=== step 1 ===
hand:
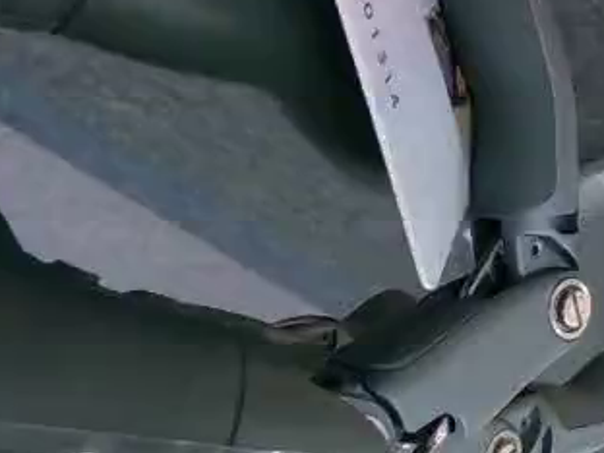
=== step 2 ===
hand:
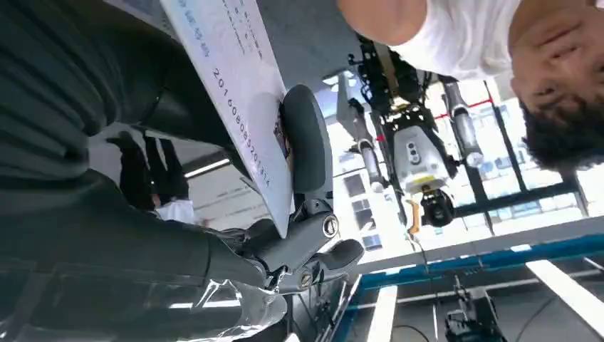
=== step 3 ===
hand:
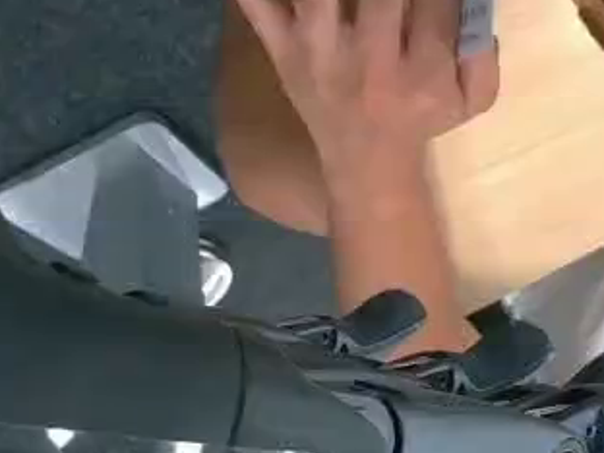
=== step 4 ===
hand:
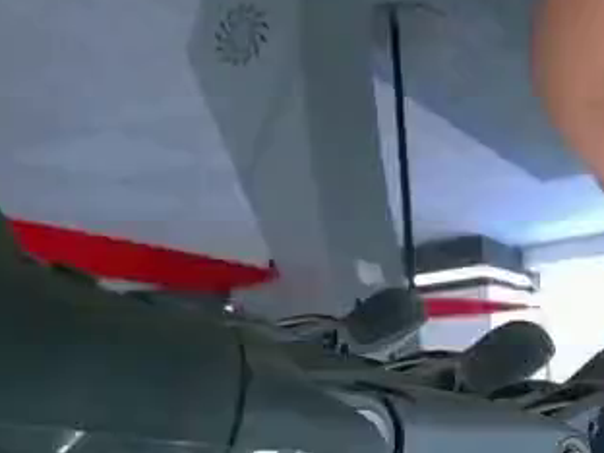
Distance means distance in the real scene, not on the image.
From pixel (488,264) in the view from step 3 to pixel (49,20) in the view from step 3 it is 0.88 m.
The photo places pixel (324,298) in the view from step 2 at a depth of 3.08 m.
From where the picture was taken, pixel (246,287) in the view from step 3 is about 2.12 m away.
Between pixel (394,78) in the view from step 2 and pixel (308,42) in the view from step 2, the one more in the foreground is pixel (394,78) in the view from step 2.
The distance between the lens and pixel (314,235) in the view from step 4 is 1.11 m.
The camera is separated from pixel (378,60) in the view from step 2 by 2.02 m.
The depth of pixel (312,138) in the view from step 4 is 1.13 m.
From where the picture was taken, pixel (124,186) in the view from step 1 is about 1.51 m away.
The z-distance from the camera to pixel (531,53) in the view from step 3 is 0.50 m.
